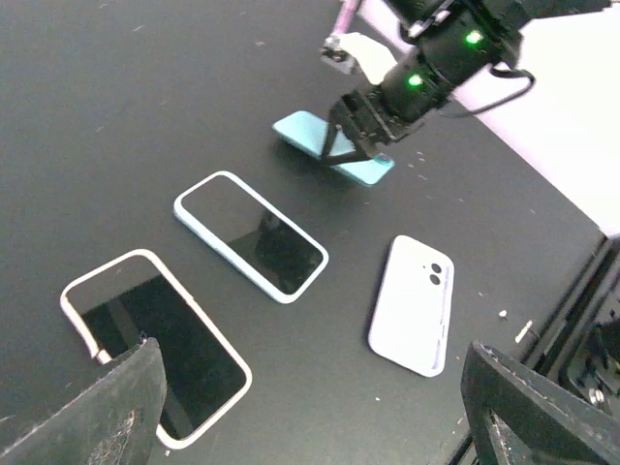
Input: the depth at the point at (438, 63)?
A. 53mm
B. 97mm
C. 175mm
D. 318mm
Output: D
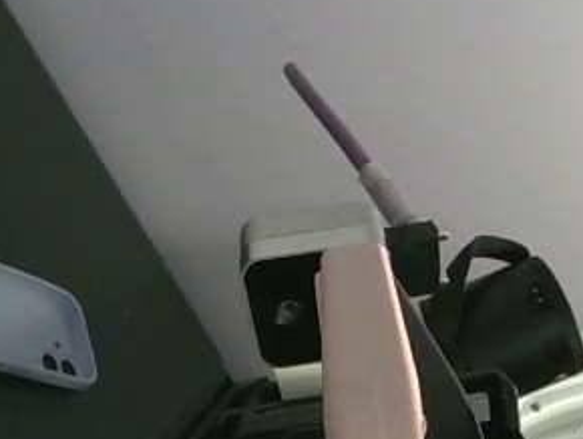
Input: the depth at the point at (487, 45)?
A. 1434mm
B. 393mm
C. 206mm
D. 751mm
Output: D
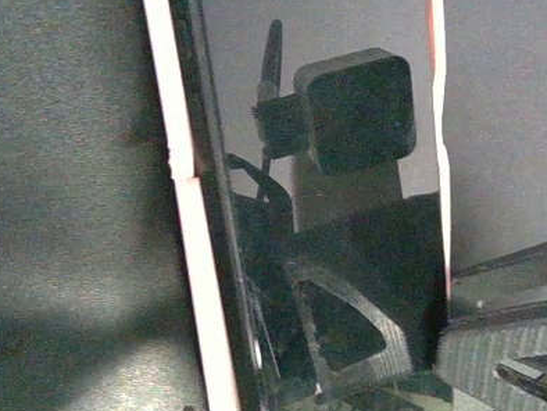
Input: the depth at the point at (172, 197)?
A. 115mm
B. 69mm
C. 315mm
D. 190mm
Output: A
